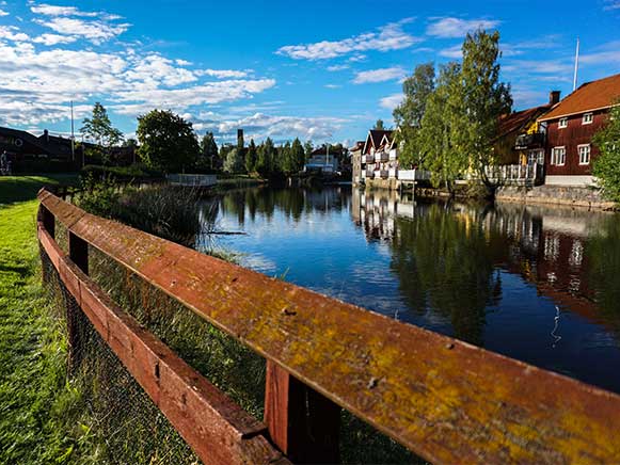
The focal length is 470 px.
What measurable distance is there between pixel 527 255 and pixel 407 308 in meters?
7.98

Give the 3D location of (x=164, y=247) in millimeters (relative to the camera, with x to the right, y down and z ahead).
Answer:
(-549, 58, 1748)

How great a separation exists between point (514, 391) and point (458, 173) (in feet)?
140

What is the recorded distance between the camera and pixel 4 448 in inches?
111

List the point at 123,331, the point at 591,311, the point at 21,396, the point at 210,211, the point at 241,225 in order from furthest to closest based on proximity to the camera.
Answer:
1. the point at 241,225
2. the point at 210,211
3. the point at 591,311
4. the point at 21,396
5. the point at 123,331

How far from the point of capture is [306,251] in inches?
644

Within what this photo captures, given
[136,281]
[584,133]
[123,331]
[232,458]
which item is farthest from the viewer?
[584,133]

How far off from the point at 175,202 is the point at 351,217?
1557 centimetres

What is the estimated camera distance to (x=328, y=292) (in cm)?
1089

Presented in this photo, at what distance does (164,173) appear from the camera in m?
51.6

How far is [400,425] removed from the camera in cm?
77

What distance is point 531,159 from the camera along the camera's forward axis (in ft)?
139

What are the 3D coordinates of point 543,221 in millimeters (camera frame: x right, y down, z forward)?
(12160, -584, 24811)

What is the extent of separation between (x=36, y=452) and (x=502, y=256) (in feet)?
50.0

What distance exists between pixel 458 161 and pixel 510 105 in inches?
239

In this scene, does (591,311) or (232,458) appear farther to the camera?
(591,311)

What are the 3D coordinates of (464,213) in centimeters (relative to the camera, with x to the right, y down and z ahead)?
(950, -115, 2912)

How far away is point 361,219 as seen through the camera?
27374 mm

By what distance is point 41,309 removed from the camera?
17.2ft

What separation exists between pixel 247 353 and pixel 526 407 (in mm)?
4874

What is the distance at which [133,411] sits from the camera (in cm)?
279

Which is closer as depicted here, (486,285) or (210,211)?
(486,285)

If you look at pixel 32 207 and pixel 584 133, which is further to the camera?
pixel 584 133
